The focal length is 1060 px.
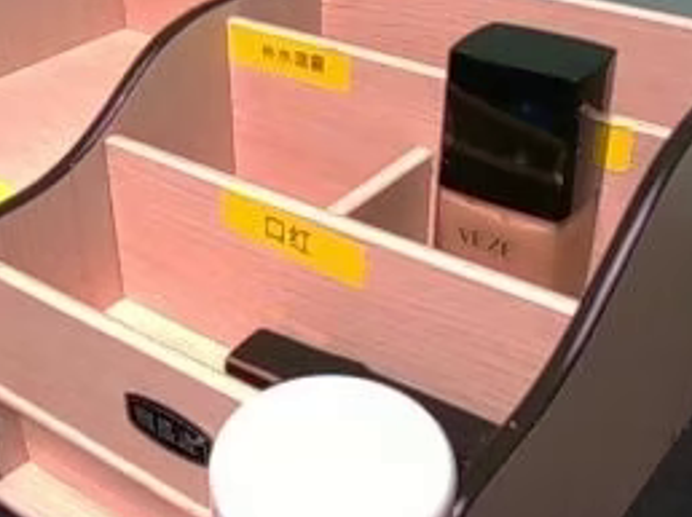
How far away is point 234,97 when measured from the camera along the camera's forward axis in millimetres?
367

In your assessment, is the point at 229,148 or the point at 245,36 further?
the point at 229,148

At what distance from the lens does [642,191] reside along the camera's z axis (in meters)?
0.247

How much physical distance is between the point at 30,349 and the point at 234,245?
0.065m

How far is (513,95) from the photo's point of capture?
26.8cm

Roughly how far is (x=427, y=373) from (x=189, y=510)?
0.073 m

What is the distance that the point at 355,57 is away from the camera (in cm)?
32.8

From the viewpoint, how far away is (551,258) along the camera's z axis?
28.4 centimetres

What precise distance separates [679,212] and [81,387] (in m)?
0.163

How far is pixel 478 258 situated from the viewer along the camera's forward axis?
0.294 m

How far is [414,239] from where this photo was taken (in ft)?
1.097

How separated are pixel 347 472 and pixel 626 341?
13.8 centimetres

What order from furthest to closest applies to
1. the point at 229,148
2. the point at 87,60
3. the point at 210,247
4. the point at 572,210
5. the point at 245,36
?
the point at 87,60
the point at 229,148
the point at 245,36
the point at 210,247
the point at 572,210

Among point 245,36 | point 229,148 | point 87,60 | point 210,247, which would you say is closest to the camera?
point 210,247

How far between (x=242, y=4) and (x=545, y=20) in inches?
3.94

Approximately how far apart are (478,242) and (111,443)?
4.55 inches

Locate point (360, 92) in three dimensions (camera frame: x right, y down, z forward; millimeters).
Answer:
(4, -52, 333)

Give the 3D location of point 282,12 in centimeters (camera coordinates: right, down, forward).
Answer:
(-2.3, -8.7, 37.7)

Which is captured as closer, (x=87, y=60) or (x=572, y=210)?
(x=572, y=210)

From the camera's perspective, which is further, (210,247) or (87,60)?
(87,60)

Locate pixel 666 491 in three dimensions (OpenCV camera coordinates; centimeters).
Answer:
(10.3, 7.5, 34.3)

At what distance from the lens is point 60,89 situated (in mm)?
408

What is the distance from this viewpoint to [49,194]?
312 mm
